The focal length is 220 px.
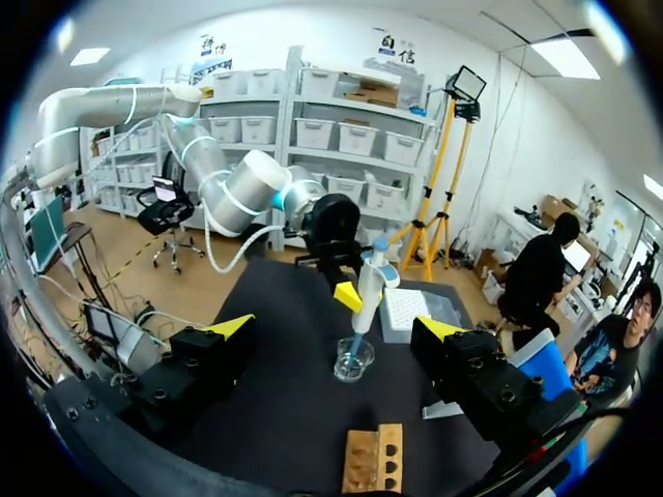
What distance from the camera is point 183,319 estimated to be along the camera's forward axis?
45.52 inches

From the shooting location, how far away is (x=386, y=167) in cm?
158.3

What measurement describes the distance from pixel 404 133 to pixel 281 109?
1150 millimetres

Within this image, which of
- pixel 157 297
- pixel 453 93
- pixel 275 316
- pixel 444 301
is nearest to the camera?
pixel 275 316

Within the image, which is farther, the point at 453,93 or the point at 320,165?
the point at 320,165

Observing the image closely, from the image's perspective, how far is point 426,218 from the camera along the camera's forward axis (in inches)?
87.59

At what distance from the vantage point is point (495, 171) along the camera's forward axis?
1.91m

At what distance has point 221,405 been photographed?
0.27 m

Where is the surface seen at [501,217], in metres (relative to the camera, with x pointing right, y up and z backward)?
(1.772, 0.254, -1.827)

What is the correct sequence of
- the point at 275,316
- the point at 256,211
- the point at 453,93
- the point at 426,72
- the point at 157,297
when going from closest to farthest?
the point at 256,211 → the point at 275,316 → the point at 453,93 → the point at 157,297 → the point at 426,72

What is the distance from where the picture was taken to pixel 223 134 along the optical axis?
1.51 m

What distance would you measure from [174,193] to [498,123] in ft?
10.47

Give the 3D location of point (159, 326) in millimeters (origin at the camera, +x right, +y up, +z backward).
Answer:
(-1194, -575, -1035)

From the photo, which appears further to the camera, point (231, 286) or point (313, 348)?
point (231, 286)

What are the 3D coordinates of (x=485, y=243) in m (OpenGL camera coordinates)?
(1.871, -0.025, -2.271)

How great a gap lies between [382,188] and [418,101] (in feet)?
3.38

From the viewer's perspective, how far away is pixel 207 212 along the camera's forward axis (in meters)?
0.38

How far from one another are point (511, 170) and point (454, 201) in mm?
914

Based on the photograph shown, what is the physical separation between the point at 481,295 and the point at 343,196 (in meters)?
2.21

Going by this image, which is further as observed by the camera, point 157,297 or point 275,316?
point 157,297

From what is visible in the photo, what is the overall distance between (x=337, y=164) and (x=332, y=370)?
1.82m

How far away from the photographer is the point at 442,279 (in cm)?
200.6

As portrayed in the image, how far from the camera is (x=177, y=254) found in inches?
66.63
